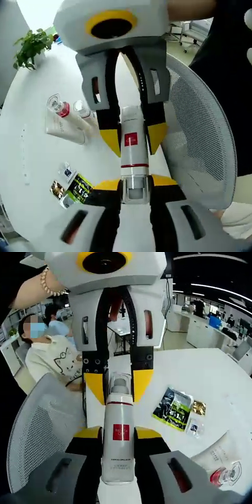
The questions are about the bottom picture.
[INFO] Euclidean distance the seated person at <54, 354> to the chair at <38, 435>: 55.8 centimeters
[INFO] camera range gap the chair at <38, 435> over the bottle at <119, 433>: 7.2 centimeters
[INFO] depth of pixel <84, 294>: 7.5 centimeters
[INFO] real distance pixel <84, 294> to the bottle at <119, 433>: 13.1 centimeters
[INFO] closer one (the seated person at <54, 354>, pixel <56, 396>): pixel <56, 396>
